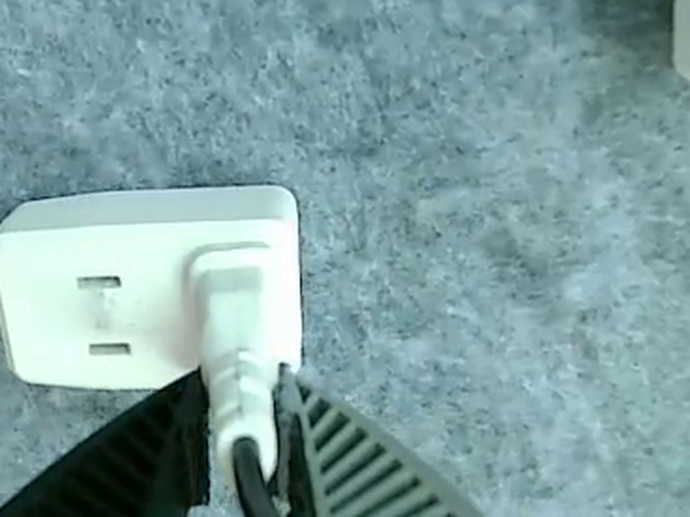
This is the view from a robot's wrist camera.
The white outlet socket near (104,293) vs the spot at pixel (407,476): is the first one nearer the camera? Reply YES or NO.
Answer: NO
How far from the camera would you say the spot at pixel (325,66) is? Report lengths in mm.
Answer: about 130 mm
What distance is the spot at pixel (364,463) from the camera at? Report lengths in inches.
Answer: about 4.2 in
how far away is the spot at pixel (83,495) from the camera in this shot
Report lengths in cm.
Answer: about 9.8 cm
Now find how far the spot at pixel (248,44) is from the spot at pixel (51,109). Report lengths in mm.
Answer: about 33 mm
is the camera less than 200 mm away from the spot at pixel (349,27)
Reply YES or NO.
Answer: YES
